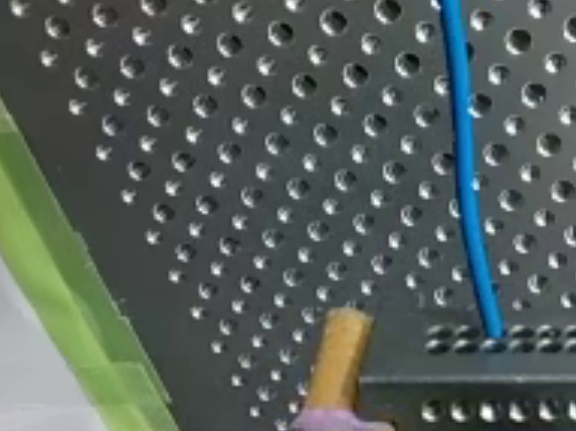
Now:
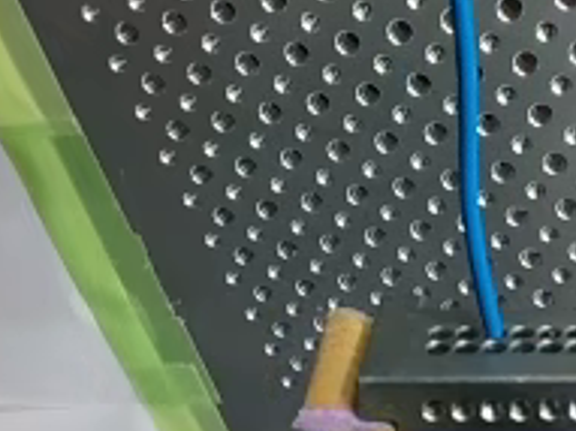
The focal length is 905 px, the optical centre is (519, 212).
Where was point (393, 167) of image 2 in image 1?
[334, 160]
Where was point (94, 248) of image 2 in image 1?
[35, 247]
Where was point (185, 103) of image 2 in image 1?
[119, 98]
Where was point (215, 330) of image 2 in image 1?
[162, 328]
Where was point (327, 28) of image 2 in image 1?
[260, 19]
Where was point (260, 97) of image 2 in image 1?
[197, 90]
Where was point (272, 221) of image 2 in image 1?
[213, 217]
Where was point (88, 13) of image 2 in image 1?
[17, 7]
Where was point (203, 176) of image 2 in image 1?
[141, 172]
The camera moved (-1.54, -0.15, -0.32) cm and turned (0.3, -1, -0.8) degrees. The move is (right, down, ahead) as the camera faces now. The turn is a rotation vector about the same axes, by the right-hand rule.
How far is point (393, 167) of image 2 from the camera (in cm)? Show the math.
Match in image 1: (334, 160)
Lens distortion: small
Without the rotation = (334, 160) rotated by (-0.3, 1, 0.8) degrees = (351, 162)
Shift in x = 351 - 393 = -42 px
Pixels from centre = 351 - 519 = -168 px
Depth = (focal length * move right - pixels from centre * move ahead) / shift = (905 * (-1.54) - (-168) * (-0.32)) / (-42) = (-1393.7 - 53.76) / (-42) = -1447.46 / (-42) = 34.5 cm
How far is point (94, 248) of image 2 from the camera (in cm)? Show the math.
Match in image 1: (35, 247)
Lens distortion: small
Without the rotation = (35, 247) rotated by (-0.3, 1, 0.8) degrees = (55, 245)
Shift in x = 55 - 94 = -39 px
Pixels from centre = 55 - 519 = -464 px
Depth = (focal length * move right - pixels from centre * move ahead) / shift = (905 * (-1.54) - (-464) * (-0.32)) / (-39) = (-1393.7 - 148.48) / (-39) = -1542.18 / (-39) = 39.5 cm
